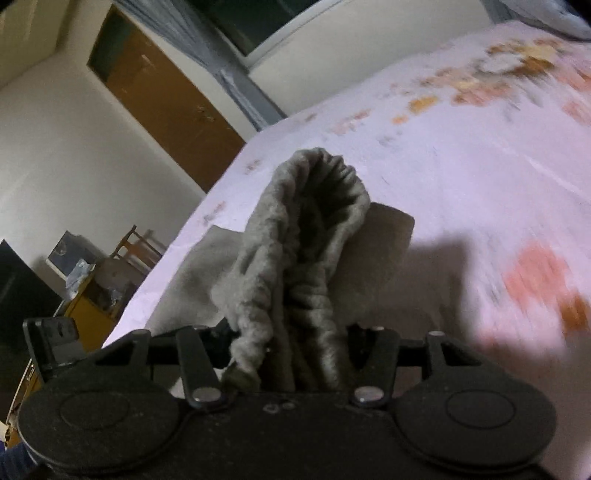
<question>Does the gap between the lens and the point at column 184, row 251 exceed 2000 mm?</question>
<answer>No.</answer>
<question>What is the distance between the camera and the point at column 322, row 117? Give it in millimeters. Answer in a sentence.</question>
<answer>The distance from the camera to the point at column 322, row 117 is 857 mm.</answer>
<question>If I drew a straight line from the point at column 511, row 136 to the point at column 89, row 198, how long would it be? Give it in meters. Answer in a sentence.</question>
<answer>The real-world distance between the point at column 511, row 136 and the point at column 89, row 198 is approximately 2.554 m.</answer>
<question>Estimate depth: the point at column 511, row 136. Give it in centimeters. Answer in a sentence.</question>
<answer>From the lens, the point at column 511, row 136 is about 24.5 cm away.</answer>
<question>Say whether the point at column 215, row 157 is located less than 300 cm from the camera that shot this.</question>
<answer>Yes.</answer>
